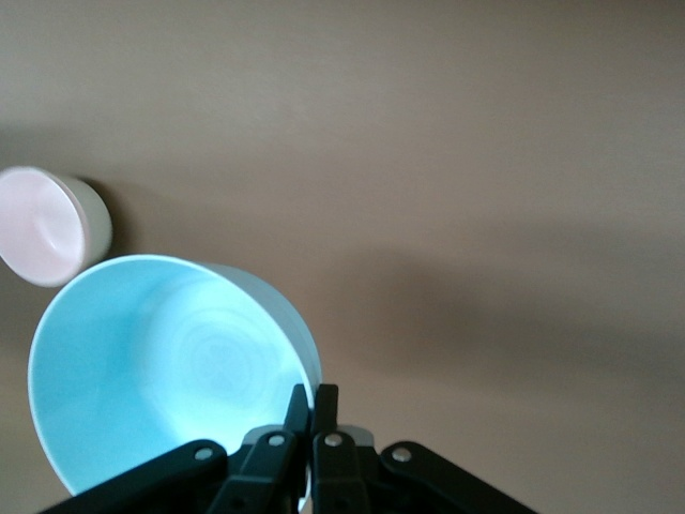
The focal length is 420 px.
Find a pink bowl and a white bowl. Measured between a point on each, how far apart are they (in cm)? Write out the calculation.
Pink bowl: at (39, 225), depth ≈ 44.2 cm
White bowl: at (99, 225), depth ≈ 42.9 cm
Gap across the image ≈ 7.3 cm
Depth gap = 44.2 - 42.9 = 1.3 cm
Distance = √(gap across the image² + depth gap²) = √(7.3² + 1.3²) = 7.4 cm
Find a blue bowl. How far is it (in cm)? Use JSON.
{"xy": [161, 363], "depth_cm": 19.5}
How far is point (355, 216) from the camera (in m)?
0.393
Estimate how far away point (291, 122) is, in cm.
38.8
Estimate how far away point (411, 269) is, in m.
0.392
